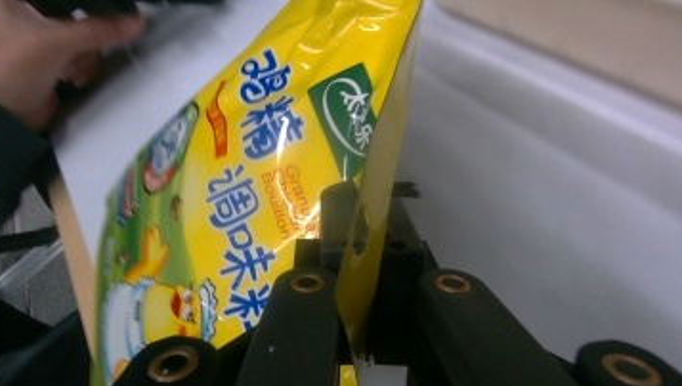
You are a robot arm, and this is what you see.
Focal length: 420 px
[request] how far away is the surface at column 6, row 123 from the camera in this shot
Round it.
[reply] 0.26 m
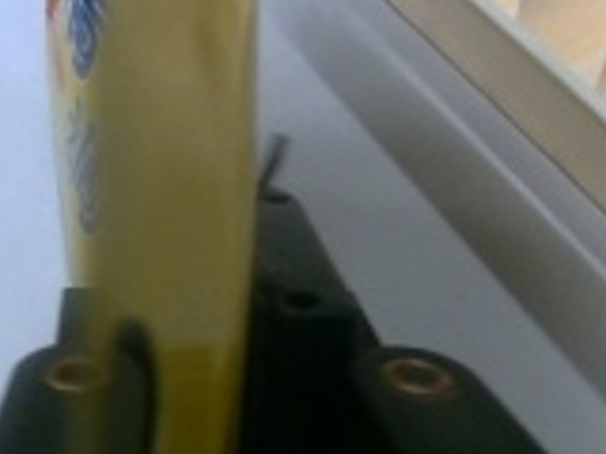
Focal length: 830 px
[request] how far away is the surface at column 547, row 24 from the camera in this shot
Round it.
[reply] 0.25 m
